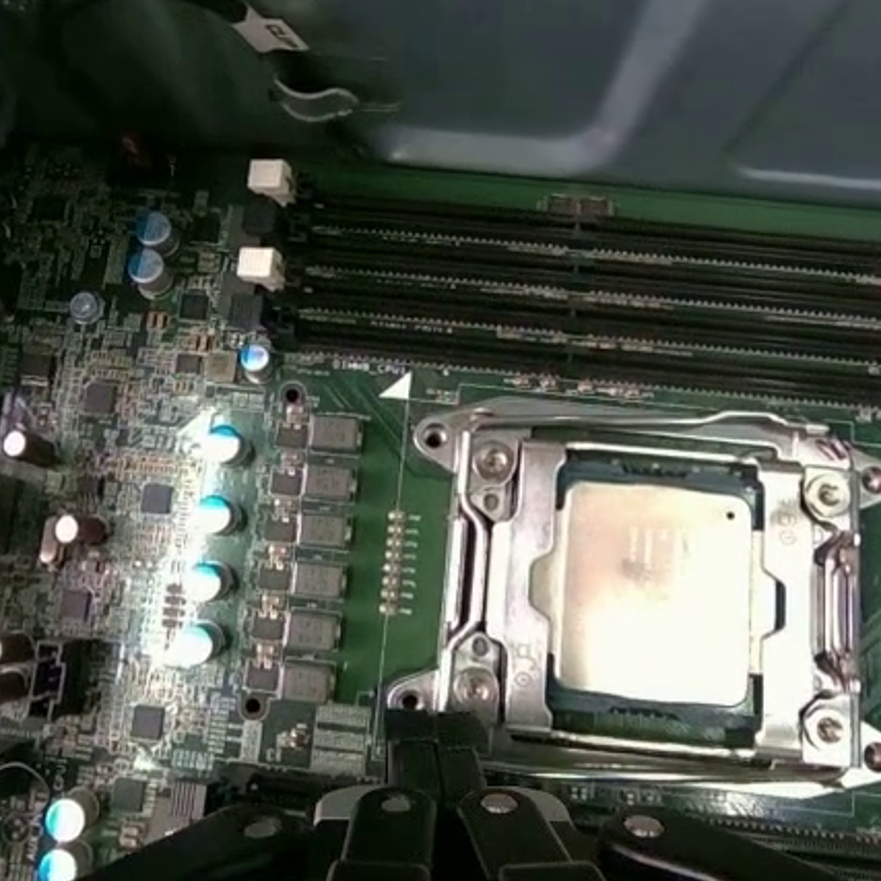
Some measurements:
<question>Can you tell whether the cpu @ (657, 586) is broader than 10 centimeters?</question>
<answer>no</answer>
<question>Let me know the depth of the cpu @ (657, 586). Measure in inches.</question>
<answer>6.4 inches</answer>
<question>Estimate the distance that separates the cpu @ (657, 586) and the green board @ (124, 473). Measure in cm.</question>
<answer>11.5 centimeters</answer>
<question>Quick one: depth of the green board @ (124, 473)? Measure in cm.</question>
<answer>18.0 centimeters</answer>
